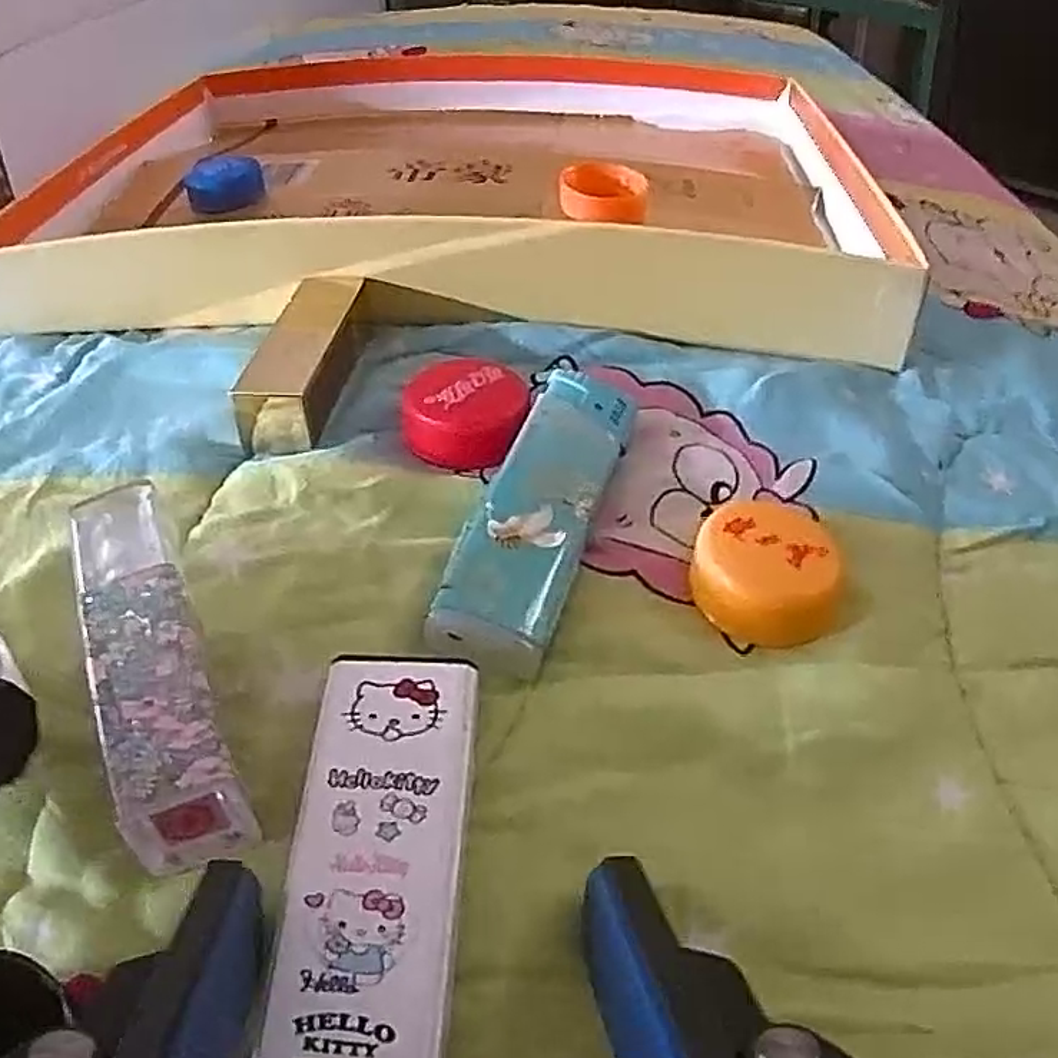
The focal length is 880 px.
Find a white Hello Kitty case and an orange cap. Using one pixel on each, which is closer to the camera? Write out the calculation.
White Hello Kitty case: at (361, 968), depth ≈ 11.2 cm
Orange cap: at (766, 561), depth ≈ 15.5 cm
Compare the depths: 11.2 < 15.5
Closer: white Hello Kitty case
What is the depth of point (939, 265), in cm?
26.3
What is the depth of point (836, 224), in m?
0.269
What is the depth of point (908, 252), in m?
0.201
